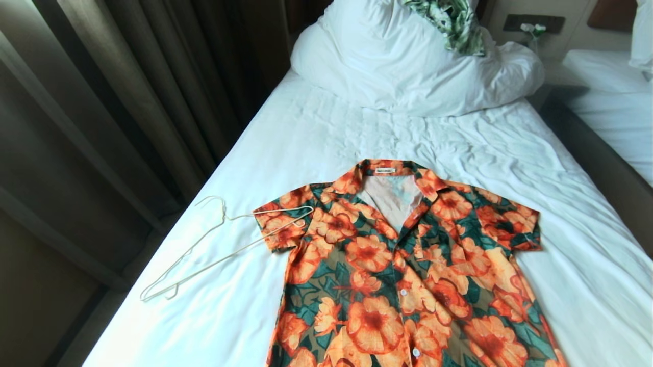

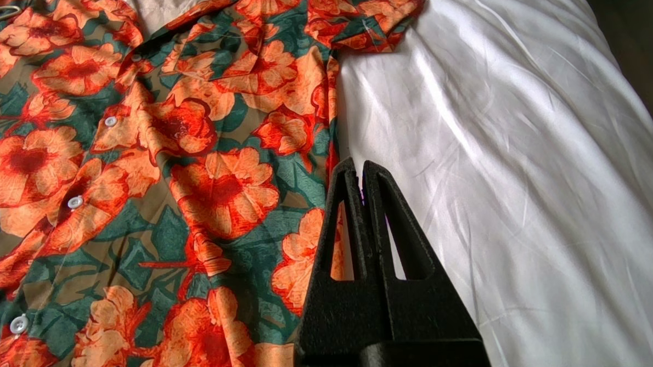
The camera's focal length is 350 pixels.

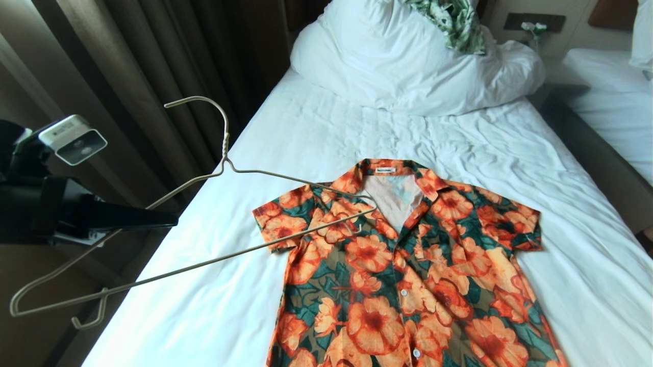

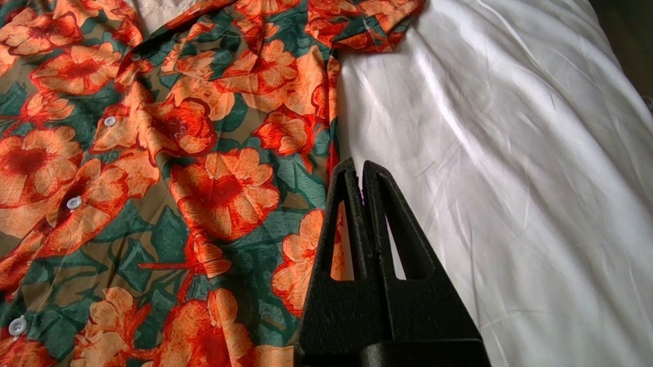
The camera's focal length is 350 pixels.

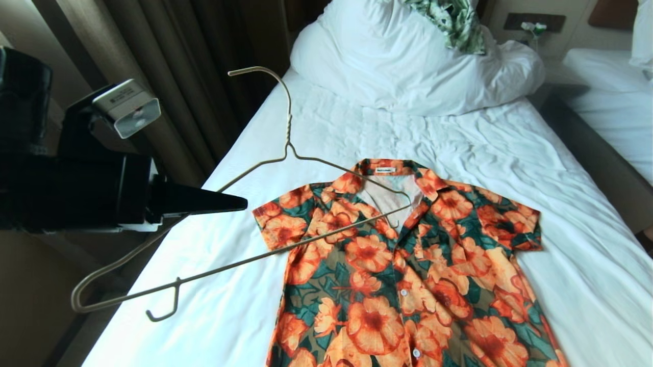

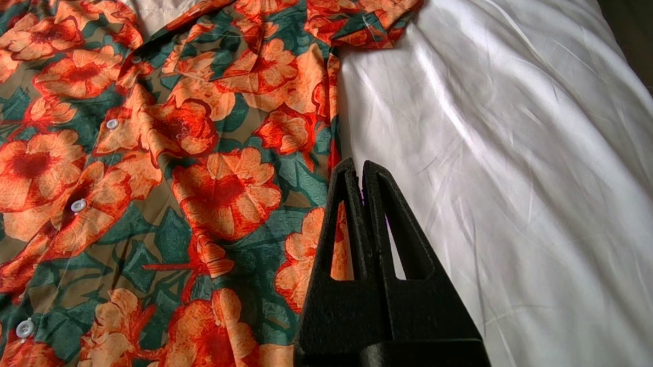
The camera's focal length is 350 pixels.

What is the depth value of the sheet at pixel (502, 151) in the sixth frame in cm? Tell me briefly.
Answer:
About 32.7 cm from the camera.
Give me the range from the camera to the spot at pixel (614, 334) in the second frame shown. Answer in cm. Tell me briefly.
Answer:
I'd say 24.7 cm.
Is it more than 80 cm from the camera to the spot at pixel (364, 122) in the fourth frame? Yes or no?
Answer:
No.
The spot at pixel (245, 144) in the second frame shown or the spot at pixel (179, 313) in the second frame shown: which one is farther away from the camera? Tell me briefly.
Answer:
The spot at pixel (245, 144) in the second frame shown is farther.
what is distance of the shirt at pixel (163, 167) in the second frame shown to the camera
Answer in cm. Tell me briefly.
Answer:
Around 33.5 cm.
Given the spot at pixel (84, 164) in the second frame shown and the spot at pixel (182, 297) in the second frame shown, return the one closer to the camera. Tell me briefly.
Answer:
The spot at pixel (182, 297) in the second frame shown is closest.
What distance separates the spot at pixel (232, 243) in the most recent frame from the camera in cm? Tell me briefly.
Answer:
I'd say 30.1 cm.
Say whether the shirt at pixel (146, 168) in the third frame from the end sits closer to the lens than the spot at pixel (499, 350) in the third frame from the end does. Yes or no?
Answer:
No.
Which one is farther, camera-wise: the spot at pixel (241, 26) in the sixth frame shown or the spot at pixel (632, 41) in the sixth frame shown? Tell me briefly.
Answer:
The spot at pixel (632, 41) in the sixth frame shown lies farther out.
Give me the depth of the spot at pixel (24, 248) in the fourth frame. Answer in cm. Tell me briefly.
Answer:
Somewhere near 30.5 cm.
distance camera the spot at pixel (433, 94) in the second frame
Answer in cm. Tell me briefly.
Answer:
Close to 38.4 cm.
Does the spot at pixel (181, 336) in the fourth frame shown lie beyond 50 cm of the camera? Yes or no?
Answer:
No.
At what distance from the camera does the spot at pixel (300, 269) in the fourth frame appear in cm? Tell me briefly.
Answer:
It's roughly 28.1 cm from the lens.
